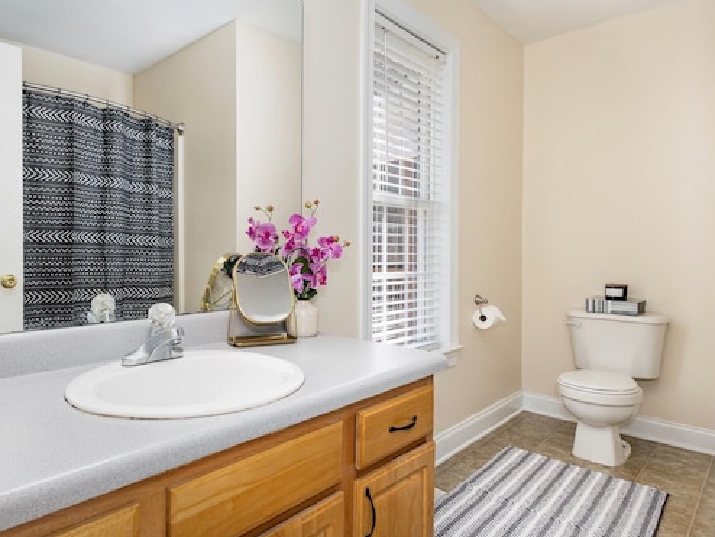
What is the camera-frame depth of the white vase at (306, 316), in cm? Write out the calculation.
Edges: (305, 300), (305, 337)
True size across the line of sight ≈ 11.8 cm
Size in the image = 337 - 300 = 37 px
Focal length ≈ 500 px
Distance from the camera = focal length · true size / size in the image = 500 · 11.8 / 37 = 159.5 cm
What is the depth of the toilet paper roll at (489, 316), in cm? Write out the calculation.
Edges: (473, 323), (500, 310)
True size across the line of sight ≈ 16.8 cm
Size in the image = √((500 - 473)² + (323 - 310)²) = 30 px
Distance from the camera = focal length · true size / size in the image = 500 · 16.8 / 30 = 280.0 cm
